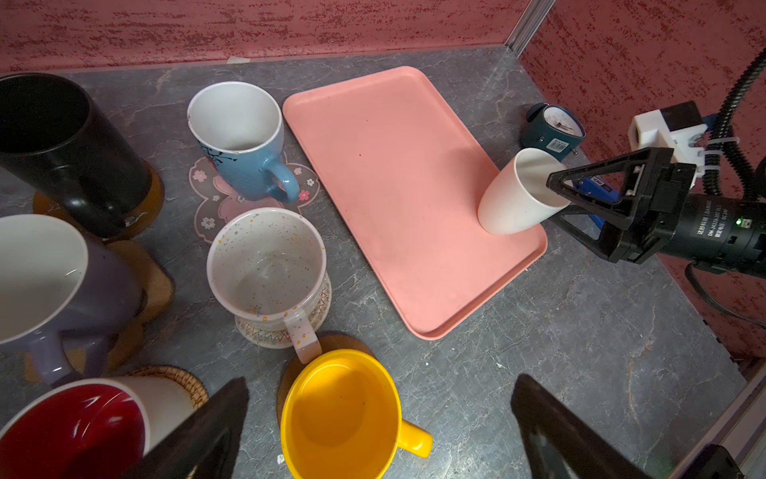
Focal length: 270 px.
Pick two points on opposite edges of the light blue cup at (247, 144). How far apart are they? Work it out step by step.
Physical span ≈ 7.0 cm
Edges: (206, 154), (283, 136)
Span in pixels = √((283 - 206)² + (154 - 136)²) = 79 px
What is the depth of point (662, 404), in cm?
36.2
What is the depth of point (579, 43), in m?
0.556
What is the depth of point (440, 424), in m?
0.293
